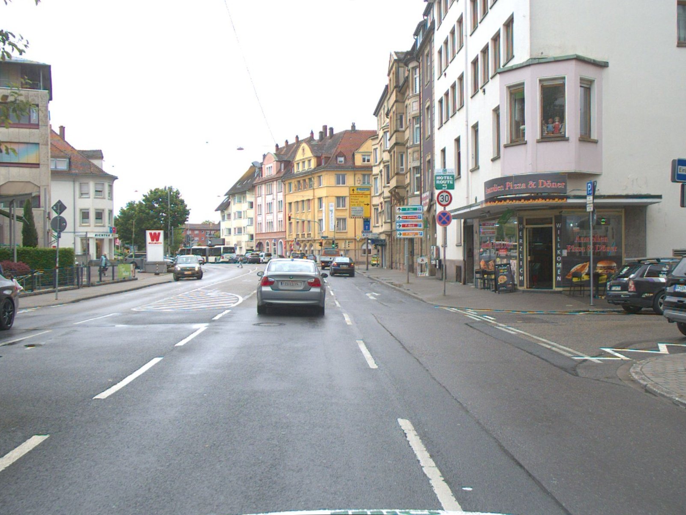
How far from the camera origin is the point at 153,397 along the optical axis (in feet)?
24.0

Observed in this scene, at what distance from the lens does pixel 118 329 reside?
14.4 meters

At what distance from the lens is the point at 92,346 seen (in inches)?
459

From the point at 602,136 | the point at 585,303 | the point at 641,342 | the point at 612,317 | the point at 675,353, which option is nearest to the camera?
the point at 675,353

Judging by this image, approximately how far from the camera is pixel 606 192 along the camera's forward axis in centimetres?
2377

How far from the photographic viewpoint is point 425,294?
2678 cm

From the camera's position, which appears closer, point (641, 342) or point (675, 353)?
point (675, 353)

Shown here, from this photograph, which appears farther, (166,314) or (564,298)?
(564,298)

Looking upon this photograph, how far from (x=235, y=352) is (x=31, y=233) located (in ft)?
123

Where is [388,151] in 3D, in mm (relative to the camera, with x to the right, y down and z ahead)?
(4339, -9660, 66097)

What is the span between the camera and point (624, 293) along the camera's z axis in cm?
1947

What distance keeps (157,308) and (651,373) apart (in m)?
13.9

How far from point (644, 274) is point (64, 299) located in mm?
20013

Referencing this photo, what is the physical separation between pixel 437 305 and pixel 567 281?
202 inches

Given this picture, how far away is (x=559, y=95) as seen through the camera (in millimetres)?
26994

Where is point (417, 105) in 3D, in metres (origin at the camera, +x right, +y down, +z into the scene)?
(5.10, -9.90, 47.38)

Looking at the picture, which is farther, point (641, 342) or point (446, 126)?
point (446, 126)

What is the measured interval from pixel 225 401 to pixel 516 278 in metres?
19.7

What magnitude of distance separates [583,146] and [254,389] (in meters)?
18.4

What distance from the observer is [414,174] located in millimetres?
47904

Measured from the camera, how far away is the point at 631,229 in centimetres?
2387

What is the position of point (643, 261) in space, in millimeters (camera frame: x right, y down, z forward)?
(8689, 106, 19930)

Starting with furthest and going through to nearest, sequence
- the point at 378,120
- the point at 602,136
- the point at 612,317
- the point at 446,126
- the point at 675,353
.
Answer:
the point at 378,120, the point at 446,126, the point at 602,136, the point at 612,317, the point at 675,353
